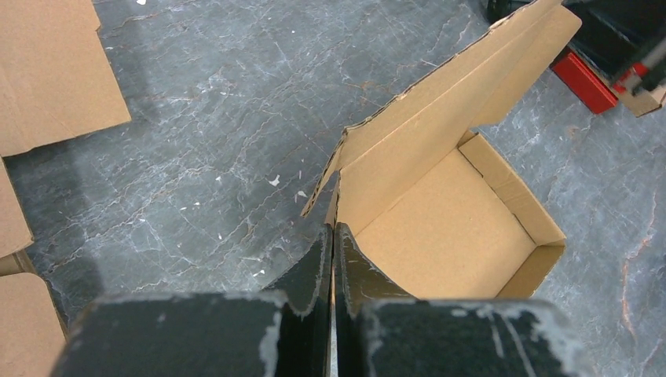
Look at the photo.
| the surface at (371,229) or the surface at (221,283) in front | surface at (221,283) |
| the surface at (86,287) vs the surface at (642,218) nearer | surface at (86,287) |
| the surface at (158,76) observed depth (m) | 0.288 |
| closer: the surface at (551,195) or the surface at (104,38) | surface at (104,38) |
| the surface at (158,76) distance from the surface at (221,283) (m) | 0.182 |
